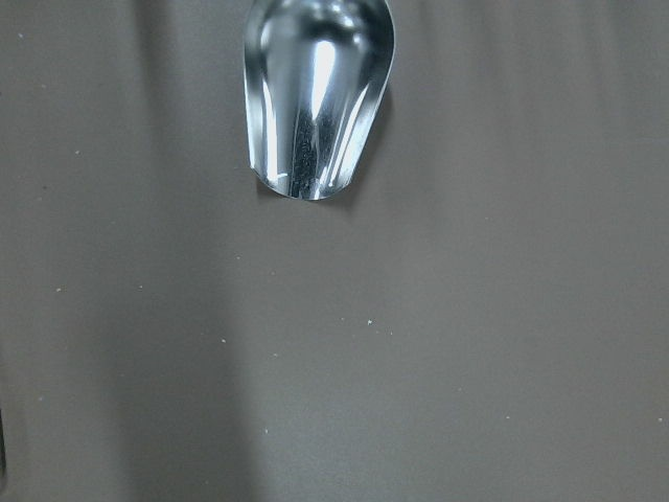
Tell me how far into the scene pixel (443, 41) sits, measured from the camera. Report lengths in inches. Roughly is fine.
14in from the camera.
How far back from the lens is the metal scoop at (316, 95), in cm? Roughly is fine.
It's about 32cm away.
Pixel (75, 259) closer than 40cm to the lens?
yes
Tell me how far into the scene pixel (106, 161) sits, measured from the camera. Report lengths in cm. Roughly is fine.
About 34cm from the camera.
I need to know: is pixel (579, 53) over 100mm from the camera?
yes
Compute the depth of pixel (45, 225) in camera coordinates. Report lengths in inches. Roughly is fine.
Pixel (45, 225) sits about 13in away.
